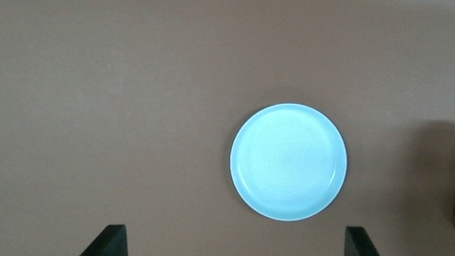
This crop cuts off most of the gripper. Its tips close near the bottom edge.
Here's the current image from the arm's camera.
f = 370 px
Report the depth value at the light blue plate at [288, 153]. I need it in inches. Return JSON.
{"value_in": 23.7}

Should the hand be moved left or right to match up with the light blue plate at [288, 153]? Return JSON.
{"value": "right"}

